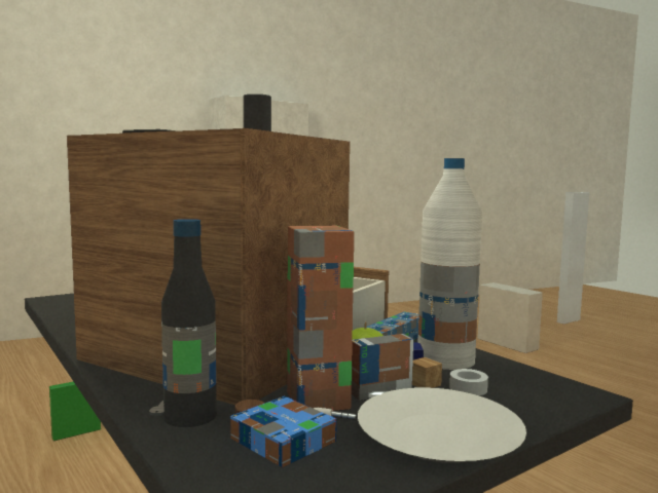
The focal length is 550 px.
Which is the more faraway one, the bottle at 188,334 or the cylinder at 257,112?
The farther one is the cylinder.
what is distance between the plate at 441,424 and the bottle at 188,334
Looks like 0.302 m.
How far apart are the point at 259,276 and the cylinder at 257,112 in real space, point to point?
~0.215 m
How far does the plate at 441,424 lie from the point of view of this shot?
0.625 m or so.
how far away is the point at 595,396 from the point at 68,379
2.531 m or so.
